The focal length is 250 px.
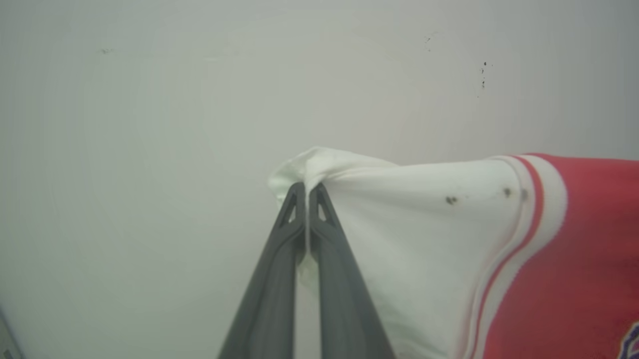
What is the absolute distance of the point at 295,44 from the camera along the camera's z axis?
388 millimetres

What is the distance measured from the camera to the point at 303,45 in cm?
39.0

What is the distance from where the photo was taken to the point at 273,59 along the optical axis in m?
0.383
